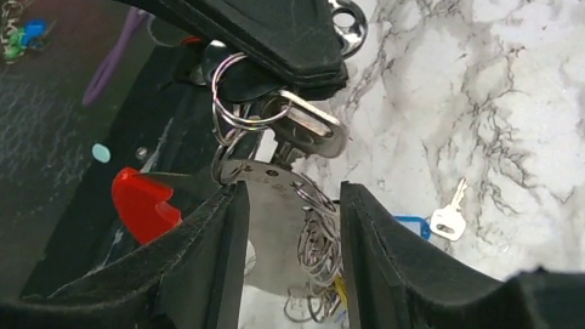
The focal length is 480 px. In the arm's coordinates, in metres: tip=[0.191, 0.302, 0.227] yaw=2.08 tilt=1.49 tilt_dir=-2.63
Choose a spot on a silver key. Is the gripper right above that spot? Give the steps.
Silver key: pixel (308, 129)
Going straight down, the gripper lands at: (292, 195)
Error right in the image ≈ 0.010 m
Error up in the image ≈ 0.001 m
Image right, in the arm's axes = (cos(yaw), sin(yaw)) = (cos(2.08), sin(2.08)) = (-0.487, 0.873)
Image up, in the arm's axes = (-sin(yaw), cos(yaw)) = (-0.873, -0.487)
Move = error right · image right + error up · image up = 0.010 · (-0.487, 0.873) + 0.001 · (-0.873, -0.487) = (-0.006, 0.008) m
Target = tip + move = (0.191, 0.302) + (-0.006, 0.008) = (0.185, 0.310) m
Length of the move = √((-0.006)² + 0.008²) = 0.010 m
Lined up (within 0.02 m)? 0.010 < 0.02, so yes
